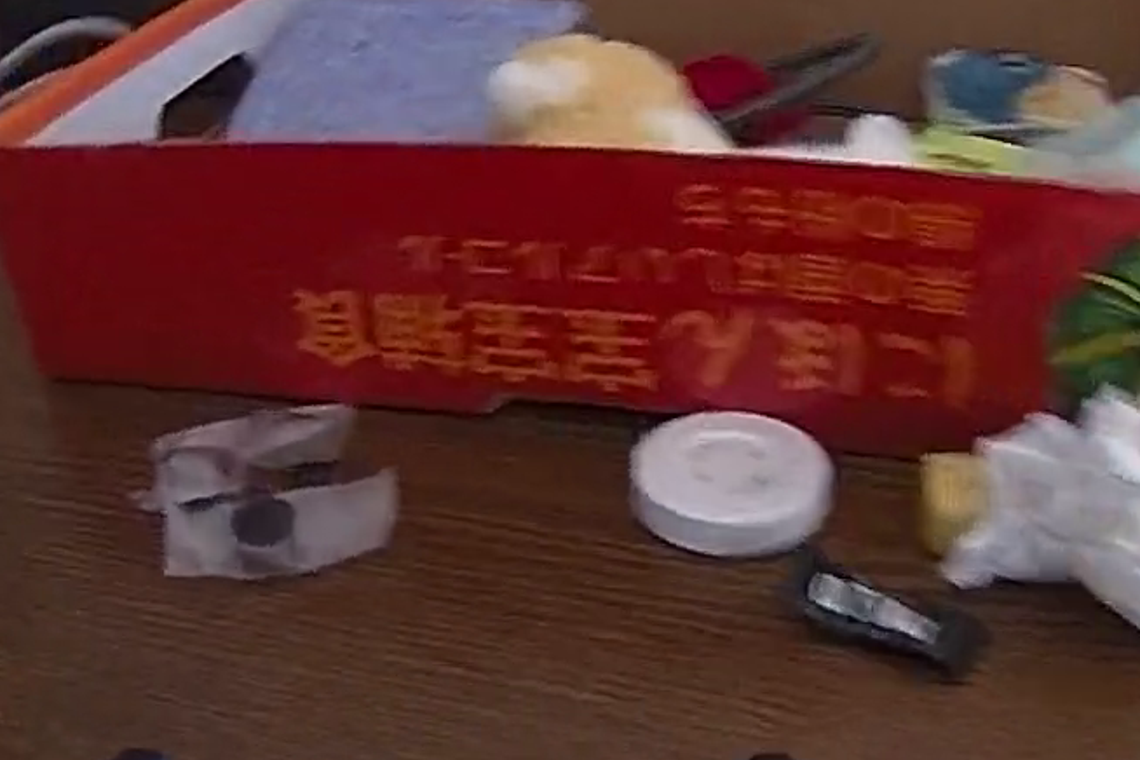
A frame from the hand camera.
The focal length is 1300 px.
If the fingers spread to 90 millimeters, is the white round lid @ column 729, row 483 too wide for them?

no

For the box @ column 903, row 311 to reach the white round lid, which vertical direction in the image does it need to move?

down

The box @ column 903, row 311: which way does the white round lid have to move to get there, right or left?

right

